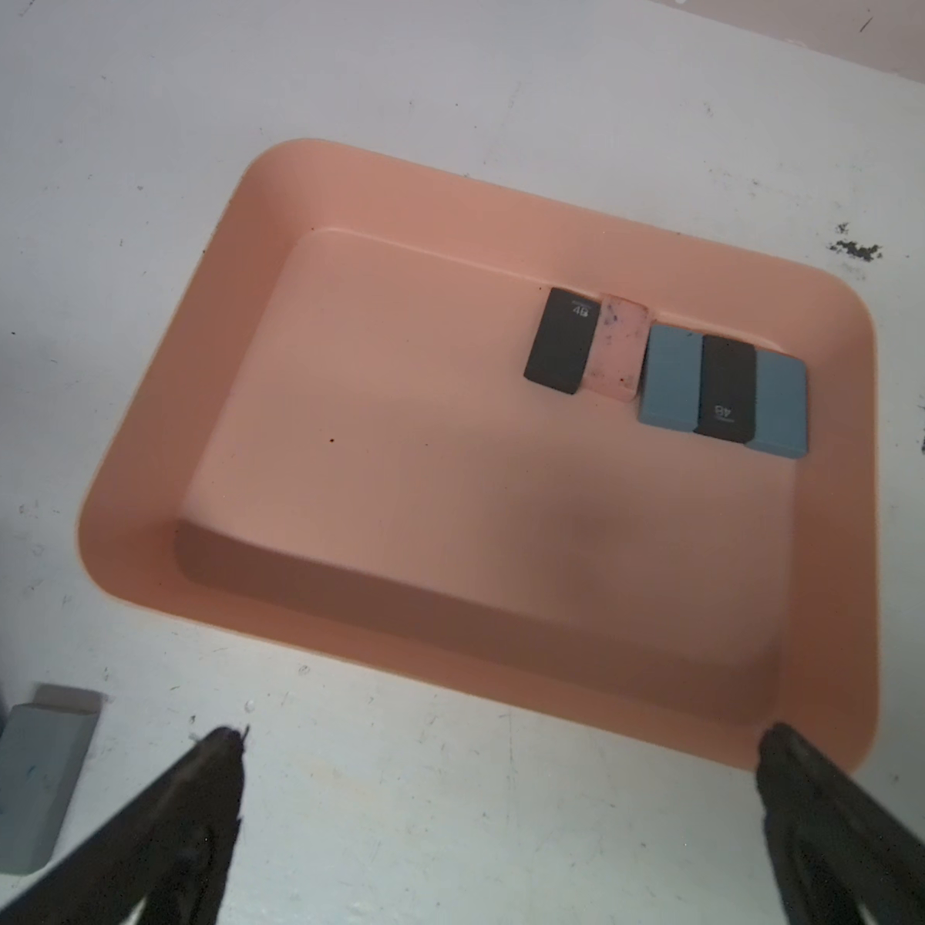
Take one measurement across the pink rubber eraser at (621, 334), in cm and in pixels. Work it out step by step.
Physical span: about 4.7 cm
Opposite edges: (607, 396), (629, 301)
Span in pixels = sqrt((629 - 607)^2 + (396 - 301)^2) = 98 px
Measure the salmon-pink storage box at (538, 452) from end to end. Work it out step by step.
Physical span: about 27.1 cm
Opposite edges: (158, 351), (875, 543)
Span in pixels = sqrt((875 - 158)^2 + (543 - 351)^2) = 742 px
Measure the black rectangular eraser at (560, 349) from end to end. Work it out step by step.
Physical span: about 4.6 cm
Opposite edges: (549, 387), (578, 295)
Span in pixels = sqrt((578 - 549)^2 + (387 - 295)^2) = 96 px
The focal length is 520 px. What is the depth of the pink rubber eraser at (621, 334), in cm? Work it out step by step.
Depth = focal length * physical span / span in pixels = 520 * 4.7 / 98 = 24.9 cm
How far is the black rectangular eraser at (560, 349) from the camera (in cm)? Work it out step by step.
Depth = focal length * physical span / span in pixels = 520 * 4.6 / 96 = 24.9 cm
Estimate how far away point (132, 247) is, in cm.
24.8
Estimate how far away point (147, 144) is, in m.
0.267
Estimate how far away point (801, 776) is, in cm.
8.3
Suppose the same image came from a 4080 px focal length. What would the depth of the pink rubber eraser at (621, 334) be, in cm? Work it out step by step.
Depth = focal length * physical span / span in pixels = 4080 * 4.7 / 98 = 195.7 cm
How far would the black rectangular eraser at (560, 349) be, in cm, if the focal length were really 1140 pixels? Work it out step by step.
Depth = focal length * physical span / span in pixels = 1140 * 4.6 / 96 = 54.6 cm
